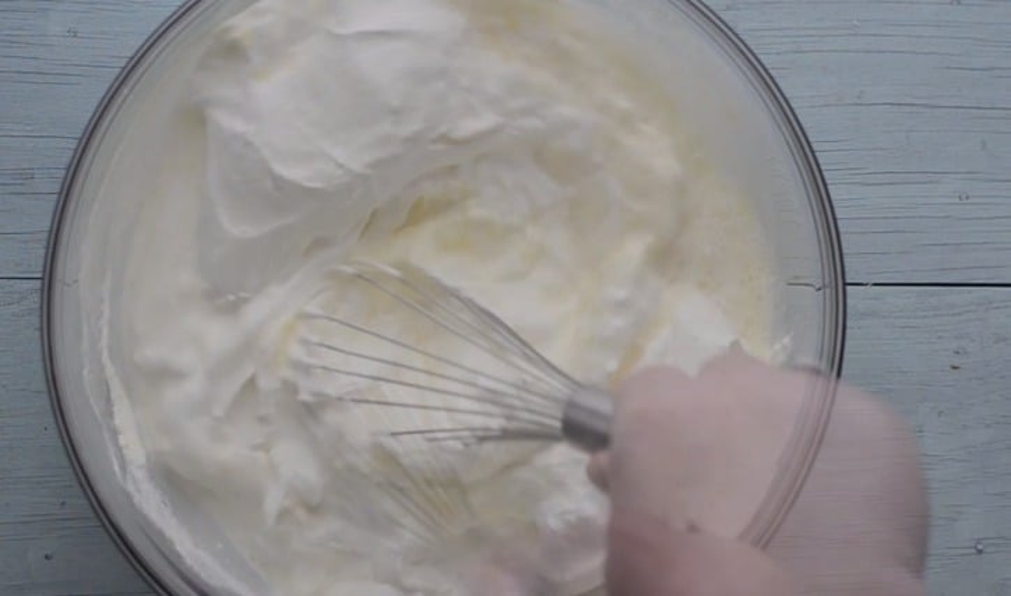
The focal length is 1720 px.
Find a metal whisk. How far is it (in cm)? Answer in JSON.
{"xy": [444, 371], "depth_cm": 57.5}
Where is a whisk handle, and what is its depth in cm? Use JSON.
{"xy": [588, 419], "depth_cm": 50.6}
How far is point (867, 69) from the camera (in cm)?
62.8
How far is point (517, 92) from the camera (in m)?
0.589
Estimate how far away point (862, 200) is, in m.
0.621
